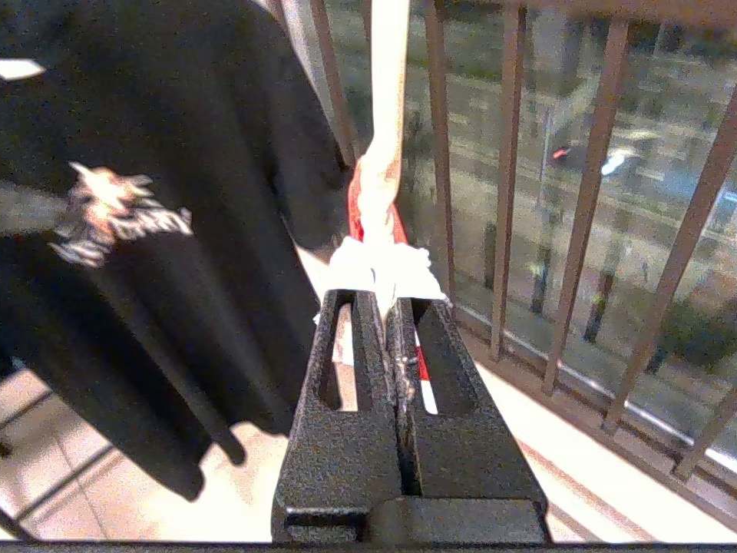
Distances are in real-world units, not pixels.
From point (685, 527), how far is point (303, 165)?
2.792 ft

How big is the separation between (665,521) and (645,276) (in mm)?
440

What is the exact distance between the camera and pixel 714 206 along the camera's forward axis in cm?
59.5

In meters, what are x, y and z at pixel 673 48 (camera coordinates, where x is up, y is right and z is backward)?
(0.233, 0.311, -0.523)

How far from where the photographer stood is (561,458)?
0.97 meters

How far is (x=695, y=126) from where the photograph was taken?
1.832 feet

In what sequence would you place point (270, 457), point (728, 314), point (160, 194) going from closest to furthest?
point (160, 194) < point (728, 314) < point (270, 457)

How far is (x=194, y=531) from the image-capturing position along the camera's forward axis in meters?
1.25

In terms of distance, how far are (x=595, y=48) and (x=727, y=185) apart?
212 mm

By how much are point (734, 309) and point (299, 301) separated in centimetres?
57.5

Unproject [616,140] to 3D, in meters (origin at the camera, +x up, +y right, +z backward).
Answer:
(0.168, 0.306, -0.629)

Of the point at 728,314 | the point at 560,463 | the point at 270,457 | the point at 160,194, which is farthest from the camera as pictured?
the point at 270,457

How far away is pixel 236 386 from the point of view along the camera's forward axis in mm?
716

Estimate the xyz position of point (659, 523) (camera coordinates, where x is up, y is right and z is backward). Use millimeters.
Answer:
(-416, 488, -855)

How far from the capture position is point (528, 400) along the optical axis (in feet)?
3.49

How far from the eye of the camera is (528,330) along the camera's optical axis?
102.5cm

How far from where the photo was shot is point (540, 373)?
1.05 metres

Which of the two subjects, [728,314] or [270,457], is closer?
[728,314]

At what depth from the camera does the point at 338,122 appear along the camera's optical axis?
105.1 cm

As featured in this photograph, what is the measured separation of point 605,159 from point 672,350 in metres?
0.34

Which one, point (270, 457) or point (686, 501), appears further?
point (270, 457)

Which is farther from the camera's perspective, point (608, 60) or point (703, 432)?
point (703, 432)

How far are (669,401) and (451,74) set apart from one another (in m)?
0.65
